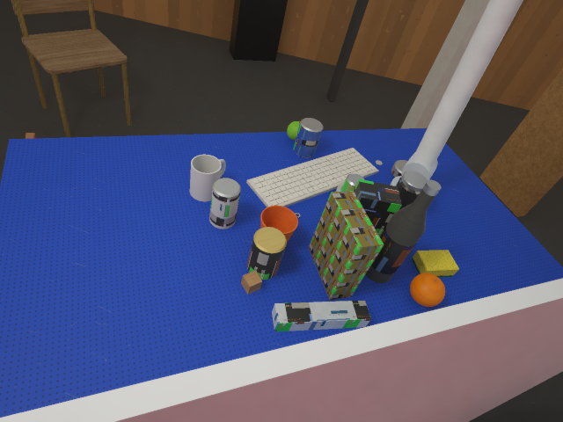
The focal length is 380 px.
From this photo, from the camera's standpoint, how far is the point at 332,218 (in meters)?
0.845

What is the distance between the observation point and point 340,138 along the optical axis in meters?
1.367

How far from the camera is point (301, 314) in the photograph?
800 mm

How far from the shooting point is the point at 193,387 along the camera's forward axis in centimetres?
26.6

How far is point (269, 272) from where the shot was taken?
863 mm

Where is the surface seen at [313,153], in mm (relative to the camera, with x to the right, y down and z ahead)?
(104, -187, 1241)

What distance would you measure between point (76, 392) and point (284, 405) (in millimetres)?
480

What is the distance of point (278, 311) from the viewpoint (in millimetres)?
794

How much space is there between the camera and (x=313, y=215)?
106.6cm

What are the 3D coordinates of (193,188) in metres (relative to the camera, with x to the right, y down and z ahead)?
(-0.228, -0.059, 0.995)

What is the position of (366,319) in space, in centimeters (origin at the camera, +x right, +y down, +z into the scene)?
(18.4, 23.5, 82.6)

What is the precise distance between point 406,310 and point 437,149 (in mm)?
454

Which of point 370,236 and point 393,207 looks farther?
point 393,207

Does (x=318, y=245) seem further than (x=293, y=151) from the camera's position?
No

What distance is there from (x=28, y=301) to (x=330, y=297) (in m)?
0.621

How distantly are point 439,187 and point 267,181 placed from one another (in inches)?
19.38

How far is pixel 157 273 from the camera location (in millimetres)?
840

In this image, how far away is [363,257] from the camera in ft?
2.546

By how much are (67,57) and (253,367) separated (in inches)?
92.49

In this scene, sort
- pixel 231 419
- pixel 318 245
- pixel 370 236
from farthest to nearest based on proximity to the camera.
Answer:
pixel 318 245 > pixel 370 236 > pixel 231 419

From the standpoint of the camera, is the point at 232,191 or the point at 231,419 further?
the point at 232,191

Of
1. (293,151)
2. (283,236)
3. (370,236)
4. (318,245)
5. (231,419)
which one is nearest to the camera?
(231,419)

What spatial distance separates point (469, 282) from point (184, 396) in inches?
37.12
